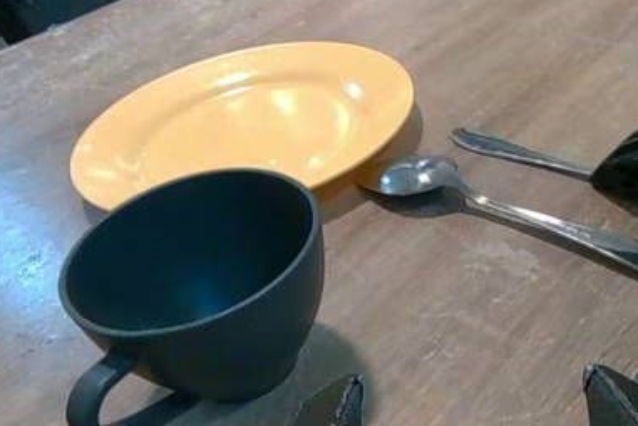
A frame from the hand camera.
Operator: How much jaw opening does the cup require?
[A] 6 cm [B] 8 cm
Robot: [B] 8 cm
